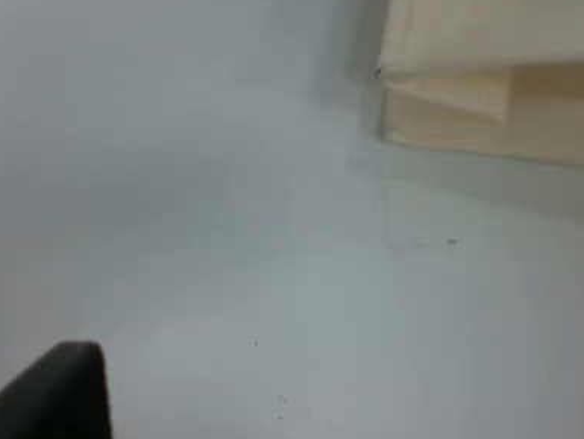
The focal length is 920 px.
Checking: how far is pixel column 558, row 371 from my camera right now? Round it.
Answer: 38 cm
Distance of pixel column 442, row 204 from the lens? Round it.
Answer: 41 cm
Find the depth of pixel column 580, row 152. Round it.
Answer: 42 cm
